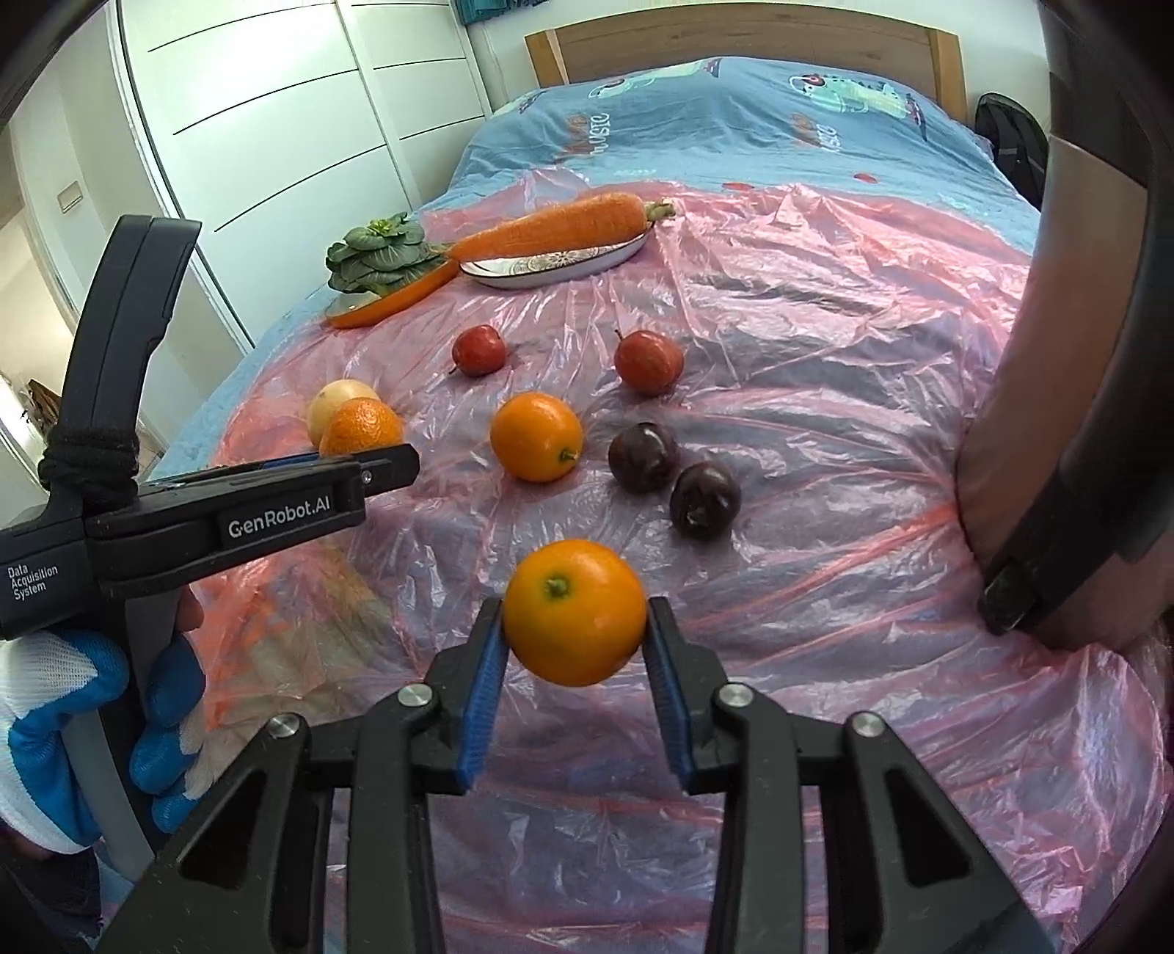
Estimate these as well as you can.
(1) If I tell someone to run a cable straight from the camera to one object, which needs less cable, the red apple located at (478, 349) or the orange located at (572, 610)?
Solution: The orange
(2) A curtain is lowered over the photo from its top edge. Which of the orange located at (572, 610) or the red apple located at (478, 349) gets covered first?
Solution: The red apple
